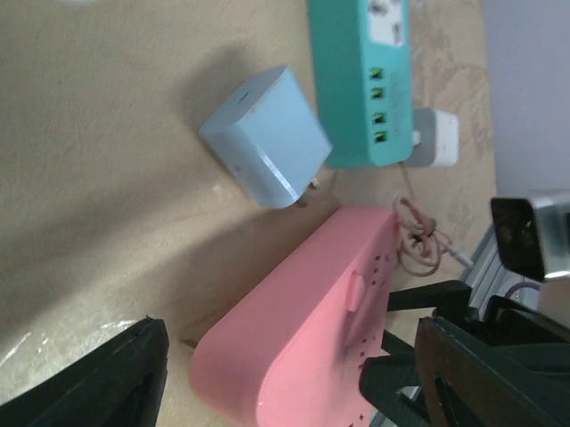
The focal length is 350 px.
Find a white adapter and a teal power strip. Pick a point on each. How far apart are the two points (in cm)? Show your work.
White adapter: pixel (265, 133), depth ≈ 13.1 cm
Teal power strip: pixel (359, 36), depth ≈ 16.4 cm
Gap across the image ≈ 6.9 cm
Depth gap = 16.4 − 13.1 = 3.3 cm
Total distance = √(gap across the image² + depth gap²) = √(6.9² + 3.3²) = 7.6 cm
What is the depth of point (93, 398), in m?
0.06
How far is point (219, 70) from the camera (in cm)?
14.4
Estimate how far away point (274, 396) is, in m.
0.12
